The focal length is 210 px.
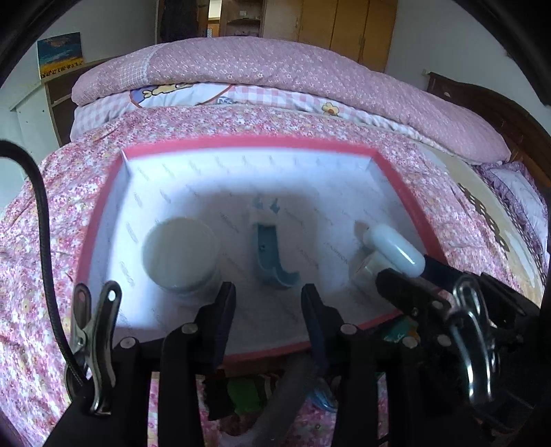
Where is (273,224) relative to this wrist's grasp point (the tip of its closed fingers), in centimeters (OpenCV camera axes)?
(0.5, -4.3, 3.3)

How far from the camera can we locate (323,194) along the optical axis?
0.654 ft

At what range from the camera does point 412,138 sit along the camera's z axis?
0.53m

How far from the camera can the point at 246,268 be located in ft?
0.48

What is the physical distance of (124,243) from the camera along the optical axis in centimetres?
14.1

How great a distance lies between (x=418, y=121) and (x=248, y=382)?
2.484 ft

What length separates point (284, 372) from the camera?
3.53 inches

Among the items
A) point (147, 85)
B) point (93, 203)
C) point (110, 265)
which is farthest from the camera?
point (147, 85)

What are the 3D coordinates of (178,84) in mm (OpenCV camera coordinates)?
(-220, -375, 392)

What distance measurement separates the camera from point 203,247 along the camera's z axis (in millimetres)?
104

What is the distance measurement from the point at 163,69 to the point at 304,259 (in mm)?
525

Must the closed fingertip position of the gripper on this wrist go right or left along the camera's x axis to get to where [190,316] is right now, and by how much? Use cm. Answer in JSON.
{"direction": "left", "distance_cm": 4.7}

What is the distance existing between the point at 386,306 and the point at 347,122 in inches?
17.98

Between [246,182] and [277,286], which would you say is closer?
[277,286]

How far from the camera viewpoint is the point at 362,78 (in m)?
0.43

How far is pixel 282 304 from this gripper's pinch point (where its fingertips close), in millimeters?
15

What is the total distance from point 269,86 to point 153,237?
494mm

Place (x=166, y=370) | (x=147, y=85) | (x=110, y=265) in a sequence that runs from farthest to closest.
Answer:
(x=147, y=85) → (x=110, y=265) → (x=166, y=370)

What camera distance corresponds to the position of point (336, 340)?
0.239 ft

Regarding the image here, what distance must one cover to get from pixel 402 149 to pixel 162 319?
1.719 ft

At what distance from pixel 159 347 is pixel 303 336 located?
0.282ft

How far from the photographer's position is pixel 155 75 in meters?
0.34

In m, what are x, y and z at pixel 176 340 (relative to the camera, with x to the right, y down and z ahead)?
(-0.034, 0.040, 0.067)

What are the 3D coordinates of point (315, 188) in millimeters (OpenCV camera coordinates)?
(49, -47, 203)

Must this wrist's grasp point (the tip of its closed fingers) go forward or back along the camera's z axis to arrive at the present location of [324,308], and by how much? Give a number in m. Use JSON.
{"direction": "back", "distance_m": 0.038}

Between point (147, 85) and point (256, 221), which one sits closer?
point (256, 221)

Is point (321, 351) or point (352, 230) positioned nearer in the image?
point (321, 351)
